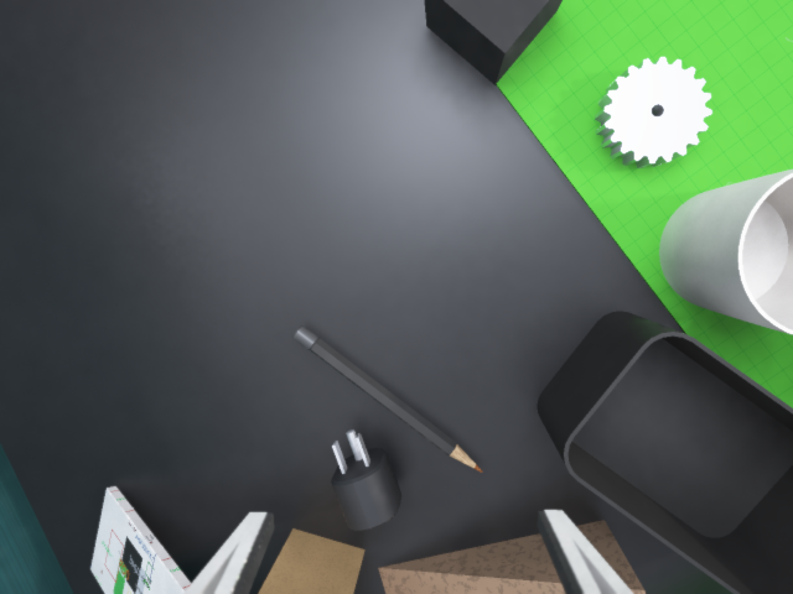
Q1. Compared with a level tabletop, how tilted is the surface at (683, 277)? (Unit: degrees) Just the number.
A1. 88

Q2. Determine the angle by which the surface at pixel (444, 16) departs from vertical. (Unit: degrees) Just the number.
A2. 0

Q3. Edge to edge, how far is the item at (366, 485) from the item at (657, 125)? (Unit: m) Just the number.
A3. 0.18

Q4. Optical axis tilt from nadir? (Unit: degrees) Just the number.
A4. 8

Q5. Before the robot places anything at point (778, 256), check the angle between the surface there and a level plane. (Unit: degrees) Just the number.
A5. 0

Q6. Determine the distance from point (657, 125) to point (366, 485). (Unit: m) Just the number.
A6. 0.22

